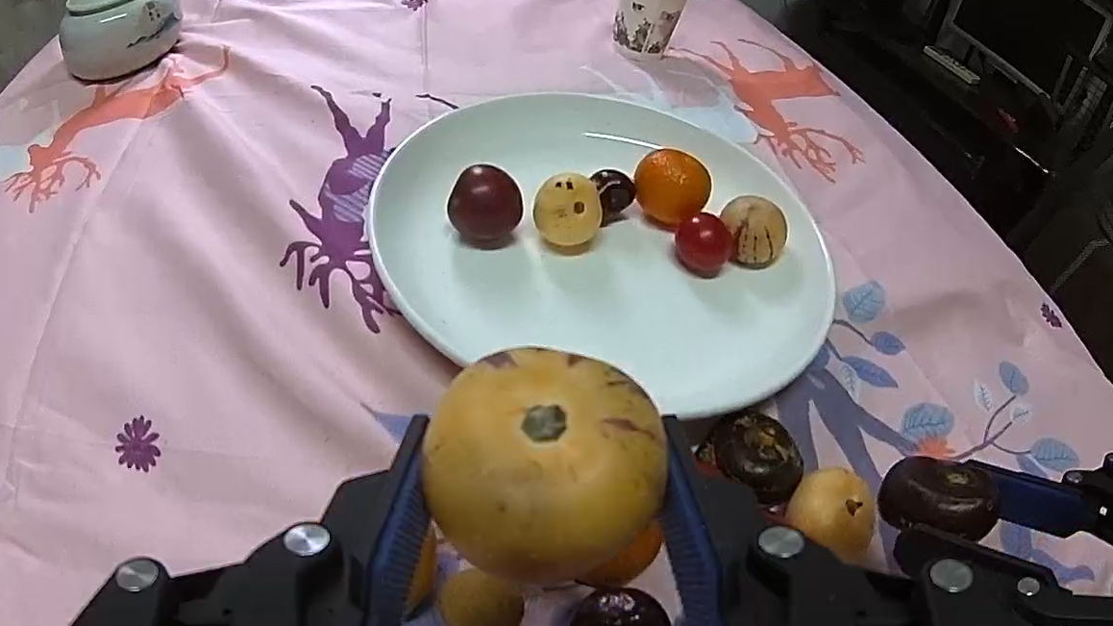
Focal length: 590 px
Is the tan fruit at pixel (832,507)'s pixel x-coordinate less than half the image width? no
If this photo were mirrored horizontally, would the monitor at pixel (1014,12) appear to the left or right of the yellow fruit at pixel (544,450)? left
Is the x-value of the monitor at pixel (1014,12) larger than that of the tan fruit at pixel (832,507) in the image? yes
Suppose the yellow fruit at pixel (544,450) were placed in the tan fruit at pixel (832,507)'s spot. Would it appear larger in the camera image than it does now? no
